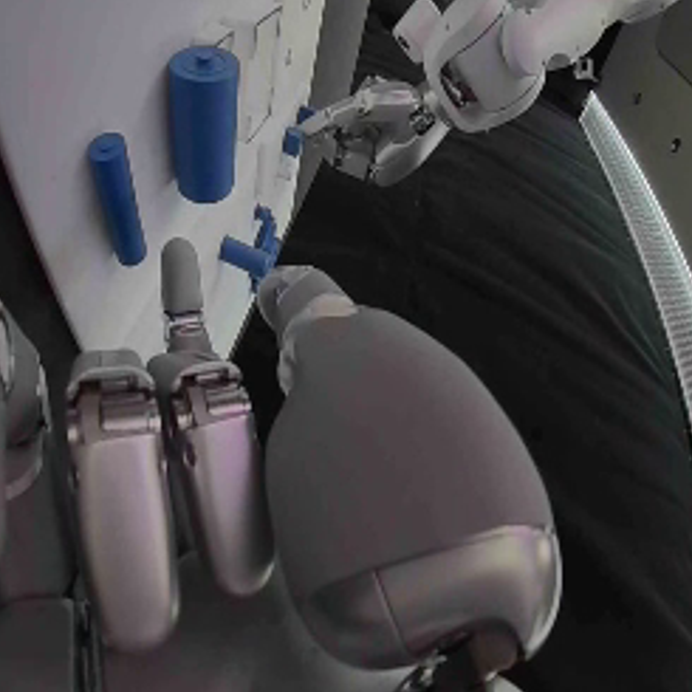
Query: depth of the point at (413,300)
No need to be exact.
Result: I'd say 1.1 metres.
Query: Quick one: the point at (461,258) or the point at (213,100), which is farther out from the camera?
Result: The point at (461,258) is further away.
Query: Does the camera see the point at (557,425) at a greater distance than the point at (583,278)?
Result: No.
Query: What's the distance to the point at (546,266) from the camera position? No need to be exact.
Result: It's 1.4 metres away.
